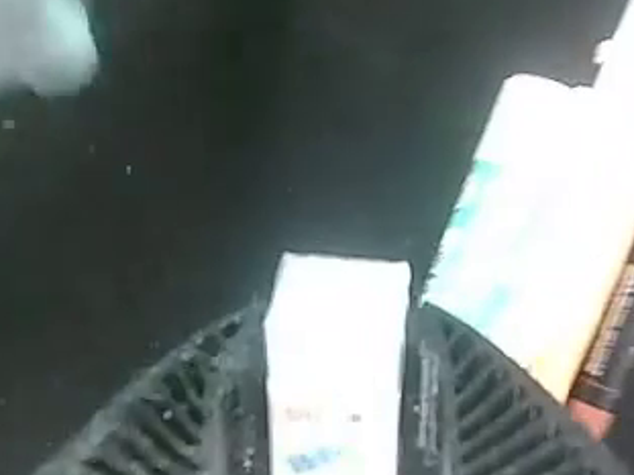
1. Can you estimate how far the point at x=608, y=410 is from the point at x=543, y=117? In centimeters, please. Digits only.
7.5
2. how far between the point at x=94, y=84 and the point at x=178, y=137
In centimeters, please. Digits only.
2.2
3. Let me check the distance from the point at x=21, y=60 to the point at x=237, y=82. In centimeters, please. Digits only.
4.7
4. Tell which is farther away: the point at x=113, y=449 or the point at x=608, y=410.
point at x=608, y=410
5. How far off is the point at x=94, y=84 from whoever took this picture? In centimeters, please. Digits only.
21.4
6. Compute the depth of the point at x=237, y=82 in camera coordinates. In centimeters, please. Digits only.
21.6
